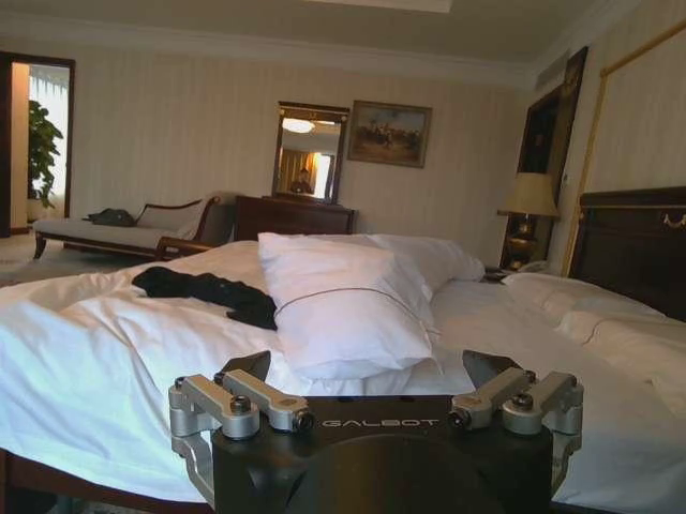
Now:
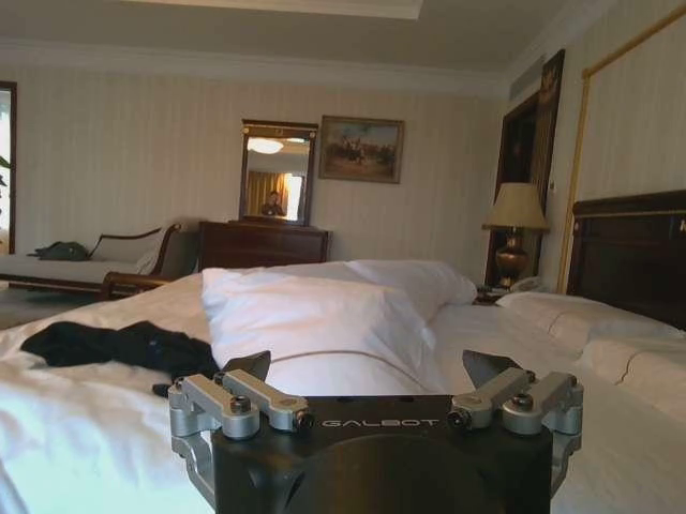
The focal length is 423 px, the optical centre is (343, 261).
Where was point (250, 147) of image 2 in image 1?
[284, 127]
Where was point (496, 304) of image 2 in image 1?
[501, 282]
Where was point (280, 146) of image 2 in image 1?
[312, 126]
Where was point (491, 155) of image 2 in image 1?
[514, 144]
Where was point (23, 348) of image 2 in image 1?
[132, 283]
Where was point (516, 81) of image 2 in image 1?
[542, 74]
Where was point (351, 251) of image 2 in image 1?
[373, 229]
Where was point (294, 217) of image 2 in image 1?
[321, 196]
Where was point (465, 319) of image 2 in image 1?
[470, 292]
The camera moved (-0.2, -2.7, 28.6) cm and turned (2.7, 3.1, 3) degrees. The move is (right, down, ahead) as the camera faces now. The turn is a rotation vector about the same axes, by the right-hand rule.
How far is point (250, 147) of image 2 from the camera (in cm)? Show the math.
In image 1: (284, 127)
Lens distortion: small
Without the rotation = (284, 127) rotated by (-2.7, -3.1, -3) degrees = (255, 151)
Shift in x = 255 - 250 = 5 px, too small to triangulate
Depth ≈ 398.2 cm
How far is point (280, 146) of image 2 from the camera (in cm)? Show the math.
In image 1: (312, 126)
Lens distortion: small
Without the rotation = (312, 126) rotated by (-2.7, -3.1, -3) degrees = (283, 149)
Shift in x = 283 - 280 = 3 px, too small to triangulate
Depth ≈ 397.7 cm
